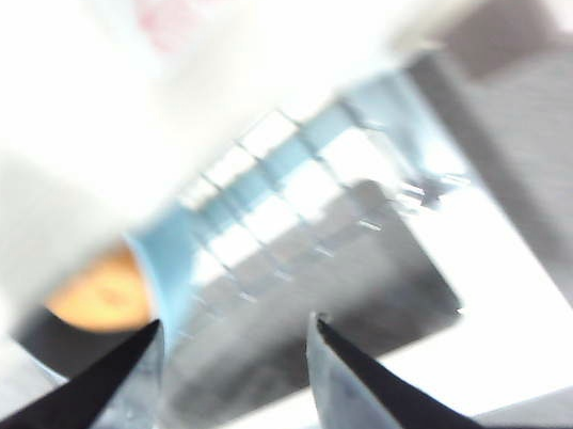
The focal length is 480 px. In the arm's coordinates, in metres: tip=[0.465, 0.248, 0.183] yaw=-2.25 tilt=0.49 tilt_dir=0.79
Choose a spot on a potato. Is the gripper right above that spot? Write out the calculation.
Potato: at (105, 295)
Where the gripper would land: (371, 207)
Gap right in the picture ≈ -0.074 m
Gap up in the picture ≈ -0.016 m
Picture right, in the arm's axes = (cos(yaw), sin(yaw)) = (cos(-2.25), sin(-2.25)) = (-0.628, -0.778)
Picture up, in the arm's axes = (-sin(yaw), cos(yaw)) = (0.778, -0.628)
Move = gap right × picture right + gap up × picture up = -0.074 × (-0.628, -0.778) + (-0.016) × (0.778, -0.628) = (0.034, 0.068) m
New position = tip + move = (0.465, 0.248) + (0.034, 0.068) = (0.499, 0.316) m
Length of the move = √(0.034² + 0.068²) = 0.076 m
Lined up (within 0.02 m)? 0.076 ≥ 0.02, so no
